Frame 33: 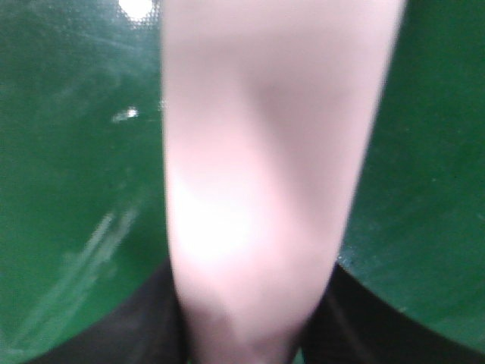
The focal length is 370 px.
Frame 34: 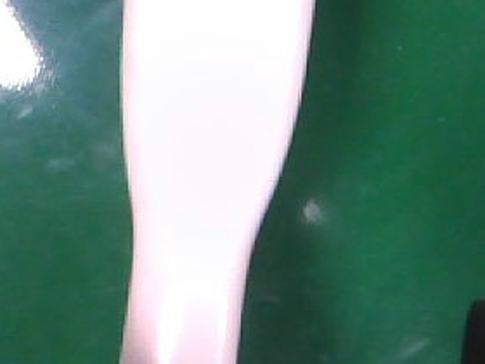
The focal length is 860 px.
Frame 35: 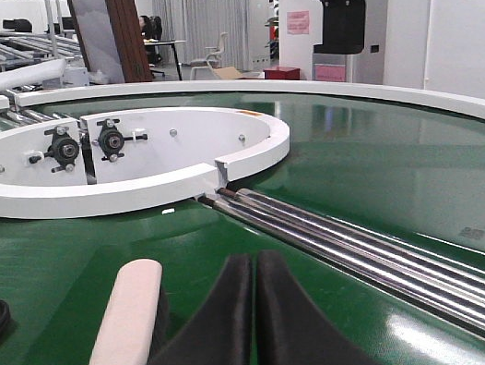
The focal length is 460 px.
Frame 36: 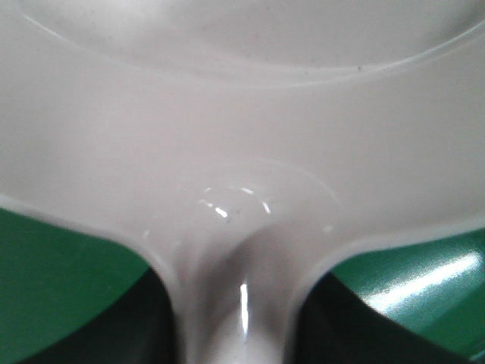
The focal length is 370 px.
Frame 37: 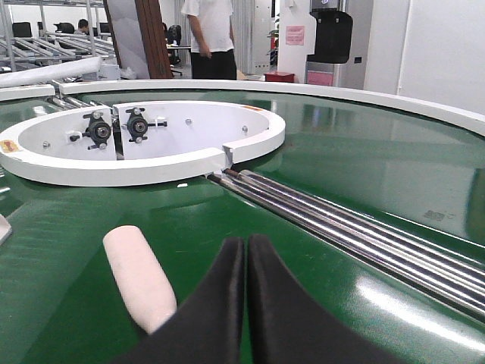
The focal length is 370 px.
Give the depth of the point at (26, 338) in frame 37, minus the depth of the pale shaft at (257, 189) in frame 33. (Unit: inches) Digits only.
9.8
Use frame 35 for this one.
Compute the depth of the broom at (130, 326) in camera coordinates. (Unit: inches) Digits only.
12.6
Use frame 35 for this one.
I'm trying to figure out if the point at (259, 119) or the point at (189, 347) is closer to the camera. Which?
point at (189, 347)
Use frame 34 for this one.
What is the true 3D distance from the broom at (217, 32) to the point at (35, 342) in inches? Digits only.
4.5
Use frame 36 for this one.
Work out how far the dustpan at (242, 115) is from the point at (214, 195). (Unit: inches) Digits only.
1.2
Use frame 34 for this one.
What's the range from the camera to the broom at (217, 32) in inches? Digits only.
6.9
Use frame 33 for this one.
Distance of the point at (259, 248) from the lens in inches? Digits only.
3.2
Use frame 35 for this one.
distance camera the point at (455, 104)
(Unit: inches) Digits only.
45.9
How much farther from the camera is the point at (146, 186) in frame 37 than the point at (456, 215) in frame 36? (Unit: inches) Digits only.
19.5
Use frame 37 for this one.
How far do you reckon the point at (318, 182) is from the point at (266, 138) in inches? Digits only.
6.5
